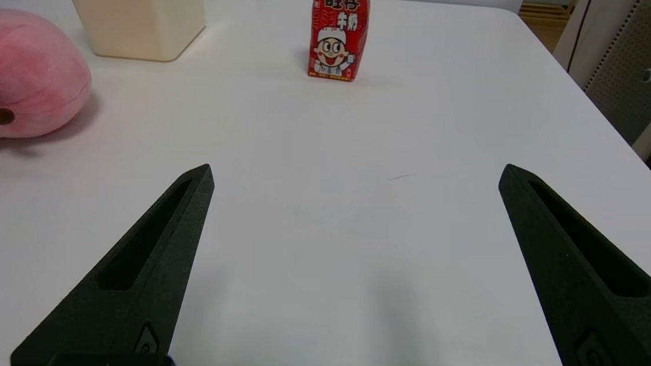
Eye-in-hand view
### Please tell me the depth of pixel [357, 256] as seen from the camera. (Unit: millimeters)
The z-distance from the camera to pixel [357, 256] is 221 mm.

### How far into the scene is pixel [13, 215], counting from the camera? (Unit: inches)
From where the picture was taken, pixel [13, 215] is about 9.0 in away.

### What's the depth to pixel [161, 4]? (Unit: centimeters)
Relative to the camera, pixel [161, 4] sits at a depth of 35.2 cm.

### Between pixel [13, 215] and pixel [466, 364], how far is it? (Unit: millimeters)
Going straight from pixel [466, 364] to pixel [13, 215] covers 276 mm.

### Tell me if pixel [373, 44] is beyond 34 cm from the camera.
Yes

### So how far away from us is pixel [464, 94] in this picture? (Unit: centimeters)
Looking through the camera, pixel [464, 94] is about 37.8 cm away.

